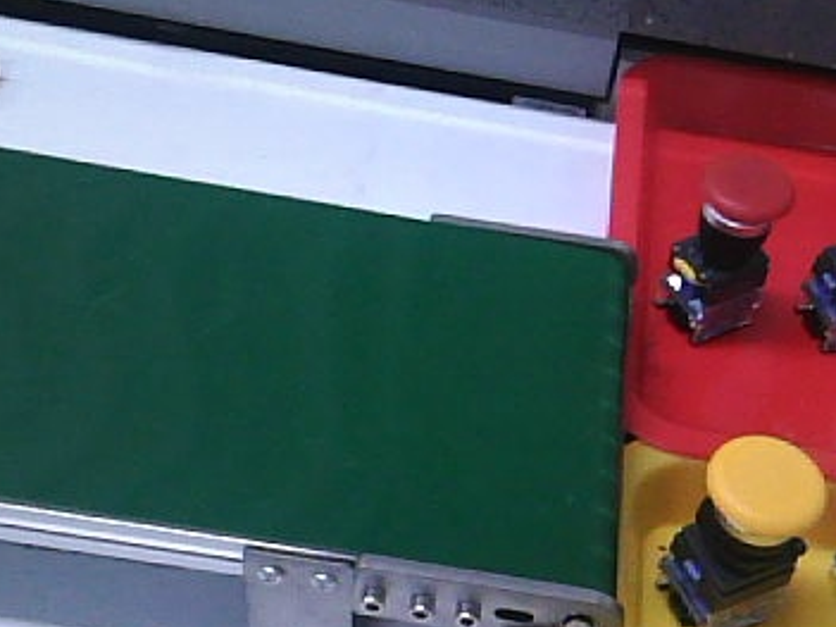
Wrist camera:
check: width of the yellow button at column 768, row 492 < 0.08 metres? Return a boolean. true
